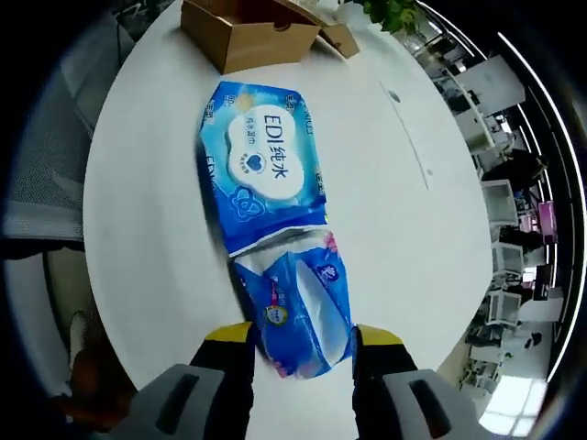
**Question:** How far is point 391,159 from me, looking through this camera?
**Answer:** Depth: 29.4 cm.

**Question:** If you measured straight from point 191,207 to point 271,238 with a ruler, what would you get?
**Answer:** Approximately 9.1 cm.

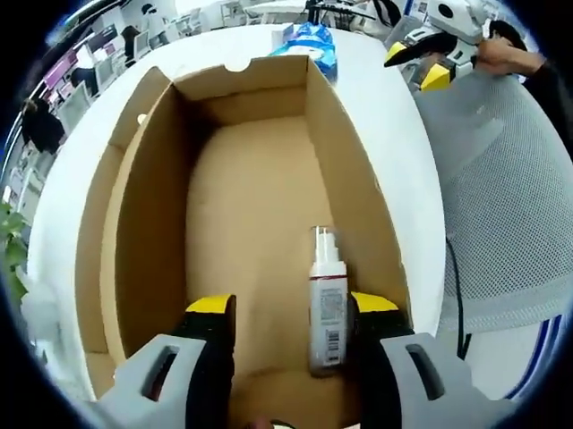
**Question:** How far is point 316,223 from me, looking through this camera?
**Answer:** Depth: 17.5 cm.

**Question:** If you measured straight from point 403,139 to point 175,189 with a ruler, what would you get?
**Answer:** Approximately 29.6 cm.

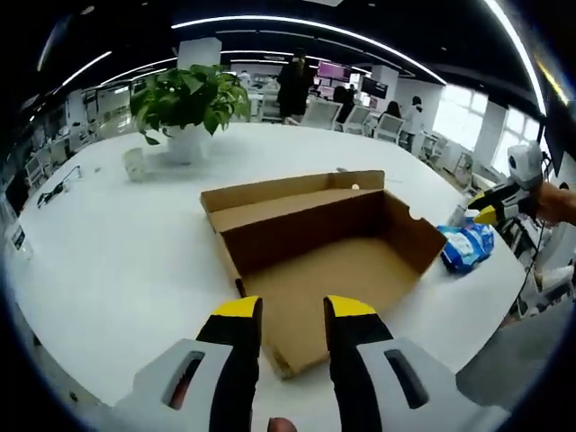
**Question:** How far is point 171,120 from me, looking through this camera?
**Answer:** Depth: 35.6 cm.

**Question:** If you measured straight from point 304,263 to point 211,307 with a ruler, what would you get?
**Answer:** Approximately 14.8 cm.

